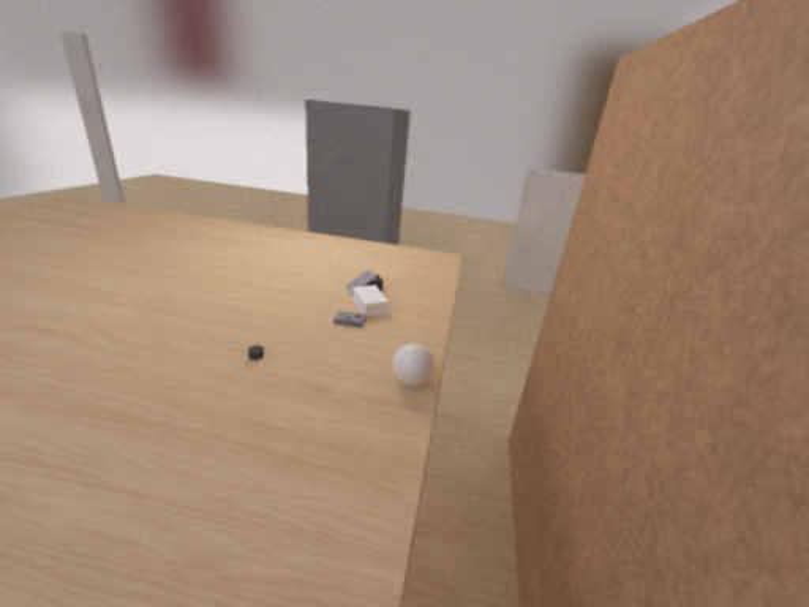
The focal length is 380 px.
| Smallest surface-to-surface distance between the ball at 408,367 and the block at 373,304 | 193 mm |
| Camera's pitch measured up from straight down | 64 deg |
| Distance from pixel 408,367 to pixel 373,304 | 252 mm |
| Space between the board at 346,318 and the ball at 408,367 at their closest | 154 mm |
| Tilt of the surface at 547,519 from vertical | 0 deg |
